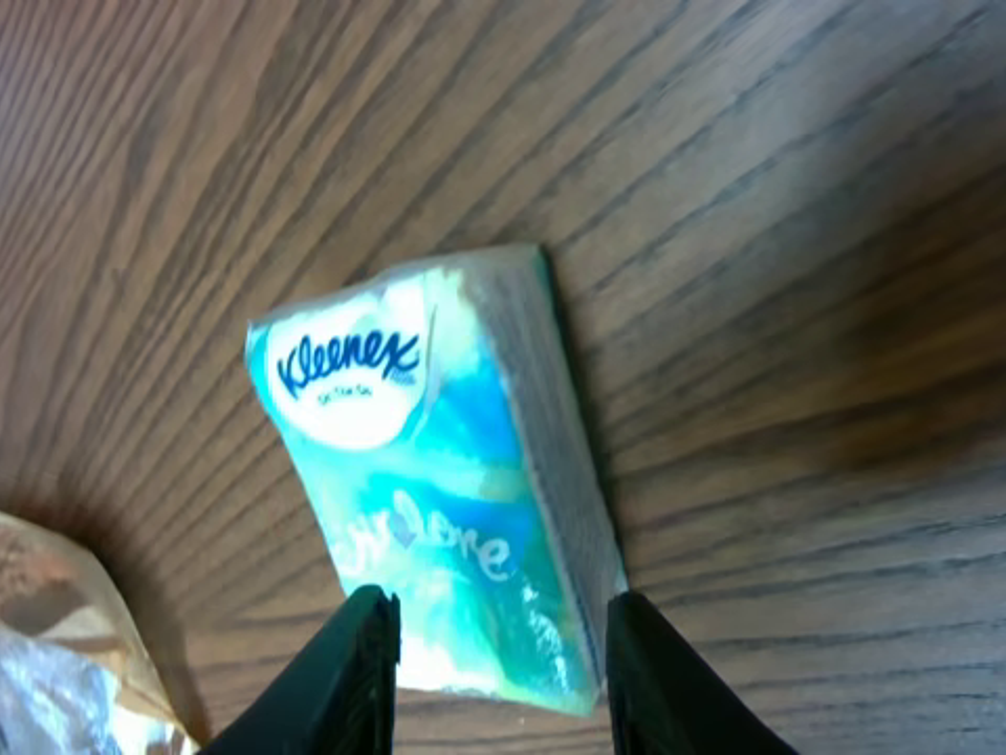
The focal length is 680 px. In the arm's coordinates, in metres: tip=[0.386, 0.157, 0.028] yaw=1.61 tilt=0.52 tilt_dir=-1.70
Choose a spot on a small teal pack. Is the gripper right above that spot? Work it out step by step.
Small teal pack: at (409, 374)
Going straight down, the gripper lands at: (557, 575)
Gap right in the image ≈ -0.024 m
Gap up in the image ≈ 0.031 m
Image right, in the arm's axes = (cos(yaw), sin(yaw)) = (cos(1.61), sin(1.61)) = (-0.039, 0.999)
Image up, in the arm's axes = (-sin(yaw), cos(yaw)) = (-0.999, -0.039)
Move = gap right · image right + gap up · image up = -0.024 · (-0.039, 0.999) + 0.031 · (-0.999, -0.039) = (-0.030, -0.025) m
New position = tip + move = (0.386, 0.157) + (-0.030, -0.025) = (0.356, 0.132) m
Length of the move = √((-0.030)² + (-0.025)²) = 0.039 m
Lined up (within 0.02 m)? 0.039 ≥ 0.02, so no
